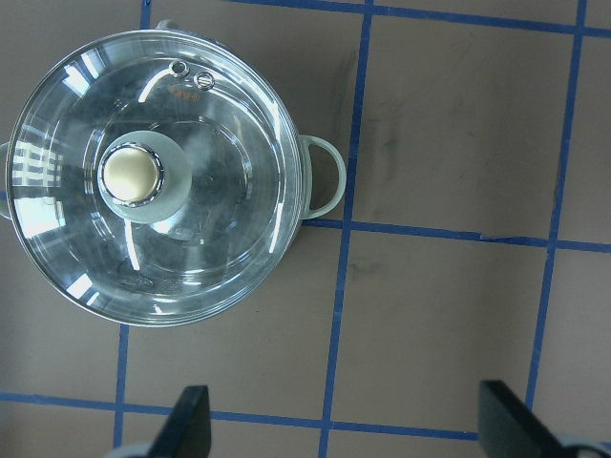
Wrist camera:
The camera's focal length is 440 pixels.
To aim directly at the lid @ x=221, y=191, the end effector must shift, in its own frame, up.
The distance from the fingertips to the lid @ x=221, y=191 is 282 mm.
